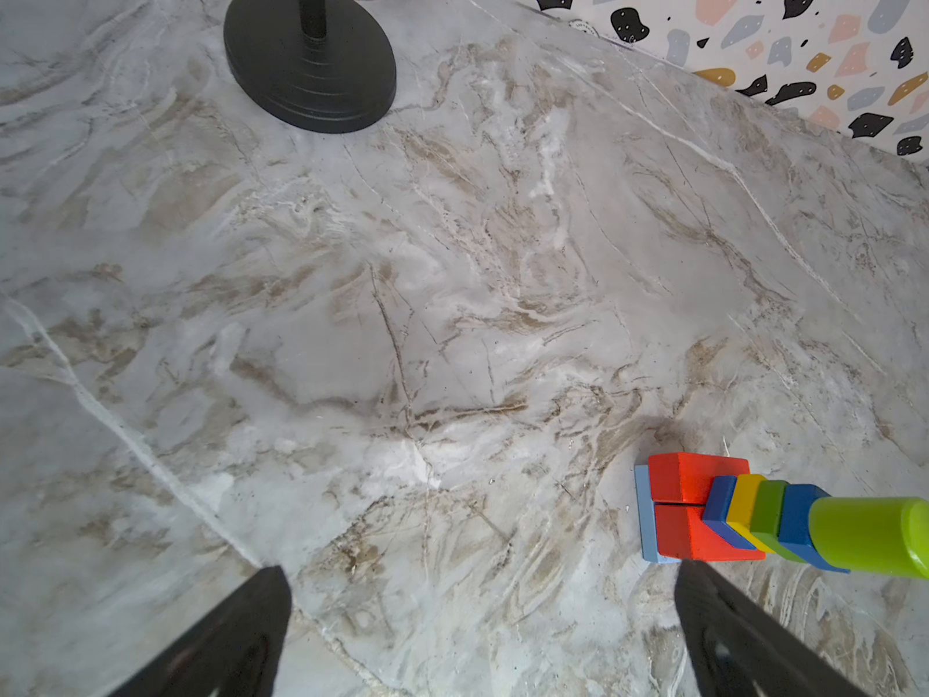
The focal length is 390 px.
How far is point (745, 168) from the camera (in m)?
0.436
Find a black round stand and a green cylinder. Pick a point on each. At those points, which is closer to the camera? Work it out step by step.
Black round stand: at (308, 51), depth: about 27.2 cm
Green cylinder: at (881, 535), depth: about 16.3 cm
Comparison: 16.3 < 27.2
Closer to the camera: green cylinder
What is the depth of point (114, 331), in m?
0.210
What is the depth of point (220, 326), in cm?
22.7
